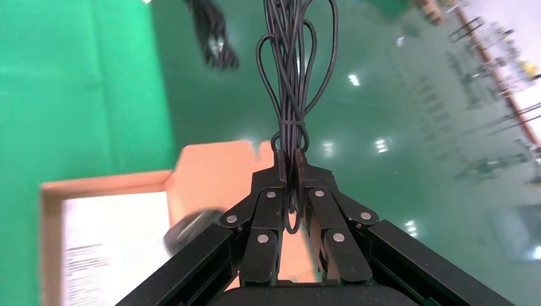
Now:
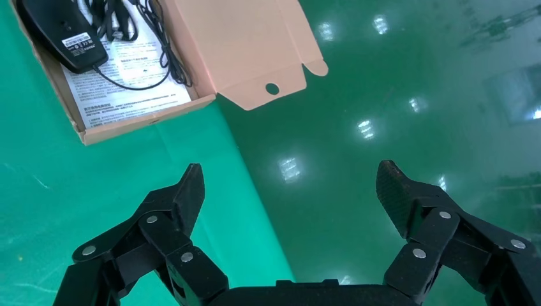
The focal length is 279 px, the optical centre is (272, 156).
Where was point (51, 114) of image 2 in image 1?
out of view
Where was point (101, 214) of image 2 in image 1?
out of view
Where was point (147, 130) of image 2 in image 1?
out of view
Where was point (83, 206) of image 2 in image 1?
out of view
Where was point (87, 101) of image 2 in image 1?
out of view
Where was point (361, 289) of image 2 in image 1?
on the gripper
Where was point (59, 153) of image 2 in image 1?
out of view
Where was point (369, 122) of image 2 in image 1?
out of view
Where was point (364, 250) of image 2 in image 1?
out of view
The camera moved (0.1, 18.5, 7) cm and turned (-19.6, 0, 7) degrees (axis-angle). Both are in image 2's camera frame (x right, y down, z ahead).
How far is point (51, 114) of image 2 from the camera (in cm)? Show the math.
In image 1: out of view, so can't triangulate
Depth ≈ 33.5 cm
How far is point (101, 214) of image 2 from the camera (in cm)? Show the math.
In image 1: out of view, so can't triangulate
Depth ≈ 34.4 cm
